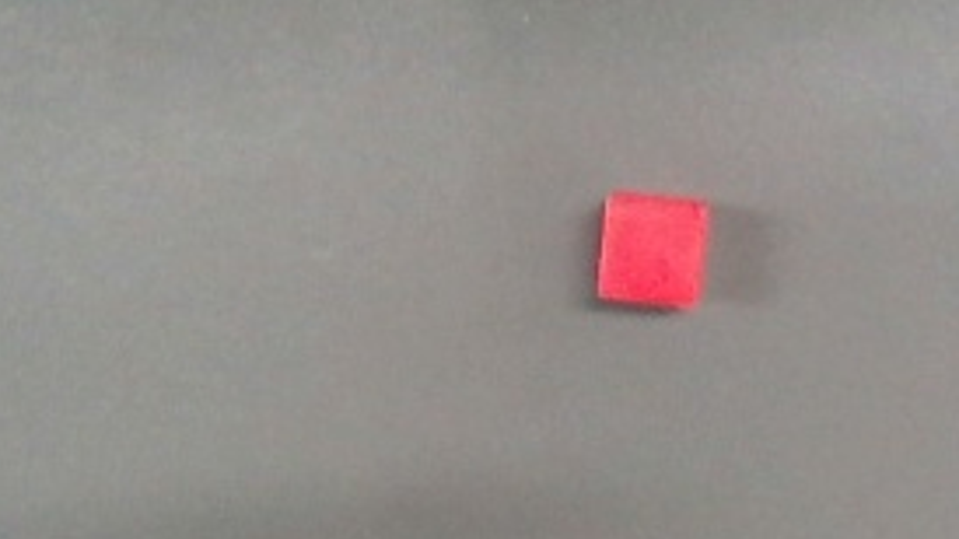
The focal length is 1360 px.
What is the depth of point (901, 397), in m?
0.523
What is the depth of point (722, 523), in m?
0.538
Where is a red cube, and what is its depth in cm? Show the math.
Position in the image: (656, 232)
Opposite edges: (648, 307), (658, 196)
Size in the image = √((658 - 648)² + (307 - 196)²) = 111 px
Actual size ≈ 4.0 cm
Depth = focal length · actual size / size in the image = 1360 · 4.0 / 111 = 49.0 cm
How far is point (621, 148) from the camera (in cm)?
50.7
